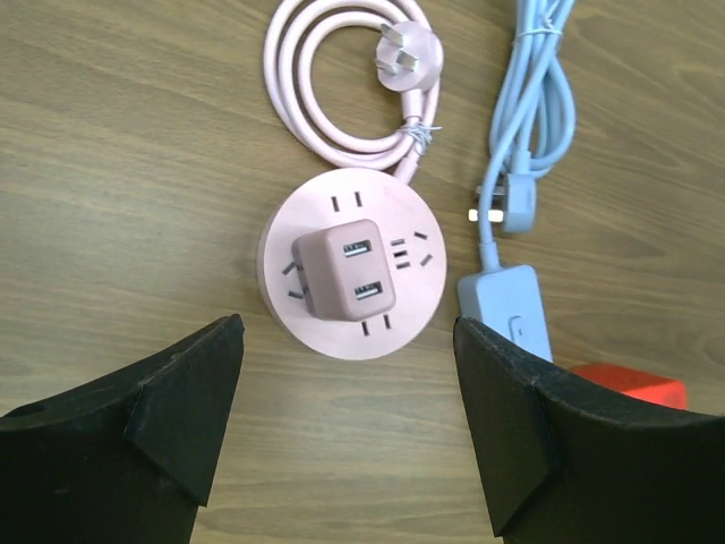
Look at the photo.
If the photo were a map with north at the top, would the plug at (409,51) be south of the round pink socket hub at (346,195)?
No
Reading the photo as a north-up map, which of the plug at (409,51) or the round pink socket hub at (346,195) would you reach first when walking in from its northern edge?
The plug
